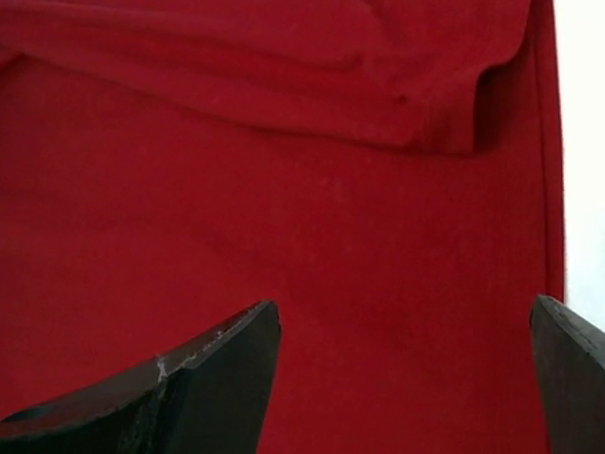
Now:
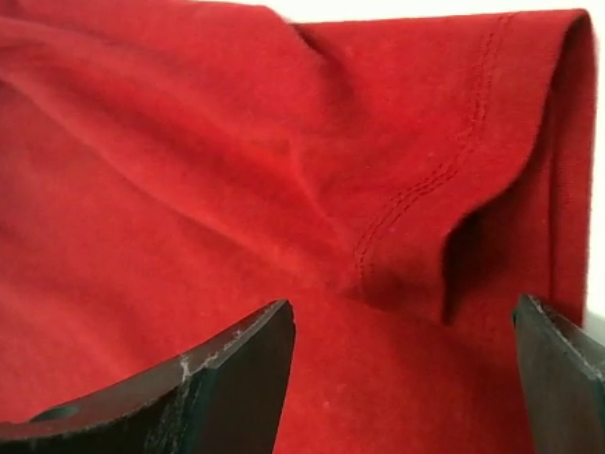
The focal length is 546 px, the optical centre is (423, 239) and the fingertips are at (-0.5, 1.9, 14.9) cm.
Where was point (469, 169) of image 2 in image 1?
[483, 60]
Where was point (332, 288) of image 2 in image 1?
[400, 140]
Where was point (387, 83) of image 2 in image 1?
[421, 18]
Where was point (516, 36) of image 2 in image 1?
out of view
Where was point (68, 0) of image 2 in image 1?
out of view
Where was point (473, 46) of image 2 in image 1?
out of view
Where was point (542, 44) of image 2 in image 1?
out of view
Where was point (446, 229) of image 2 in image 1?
[472, 95]
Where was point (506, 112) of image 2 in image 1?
[504, 27]
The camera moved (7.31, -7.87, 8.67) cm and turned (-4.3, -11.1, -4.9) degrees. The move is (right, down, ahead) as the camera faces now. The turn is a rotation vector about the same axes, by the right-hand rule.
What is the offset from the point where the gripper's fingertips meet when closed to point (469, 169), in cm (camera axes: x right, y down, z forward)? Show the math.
Match in image 1: (483, 60)
Lens distortion: small
With the camera's turn undone = (483, 60) rotated by (4.3, 11.1, 4.9) degrees = (616, 15)
Disparity in y = 15 − 169 = -154 px
Pixels from centre = 15 − 239 = -224 px
Depth = (focal length × move down − pixels from centre × move ahead) / disparity = (546 × (-7.87) − (-224) × 8.67) / (-154) = (-4297.02 − (-1942.08)) / (-154) = -2354.94 / (-154) = 15.3 cm
Right of the camera = (x − centre x) × depth / focal length = (469 − 423) × 15.3 / 546 = 1.3 cm
Down from the camera = (y − centre y) × depth / focal length = (169 − 239) × 15.3 / 546 = -2.0 cm
From the fingertips = (right, down, depth) − fingertips = (1.3, -2.0, 15.3) − (-0.5, 1.9, 14.9) = (1.8, -3.9, 0.4) cm
If I closed now, would that point be between the fingertips? no
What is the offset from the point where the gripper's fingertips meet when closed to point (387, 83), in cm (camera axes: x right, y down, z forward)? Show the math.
Match in image 1: (421, 18)
Lens distortion: small
With the camera's turn undone = (421, 18) rotated by (4.3, 11.1, 4.9) degrees = (552, -32)
Disparity in x = 552 − 387 = 165 px
Pixels from centre = 552 − 423 = 129 px
Depth = (focal length × move right − pixels from centre × move ahead) / disparity = (546 × 7.31 − 129 × 8.67) / 165 = (3991.26 − 1118.43) / 165 = 2872.83 / 165 = 17.4 cm
Right of the camera = (x − centre x) × depth / focal length = (387 − 423) × 17.4 / 546 = -1.1 cm
Down from the camera = (y − centre y) × depth / focal length = (83 − 239) × 17.4 / 546 = -5.0 cm
From the fingertips = (right, down, depth) − fingertips = (-1.1, -5.0, 17.4) − (-0.5, 1.9, 14.9) = (-0.6, -6.9, 2.5) cm
If I closed now, would that point be between the fingertips? no
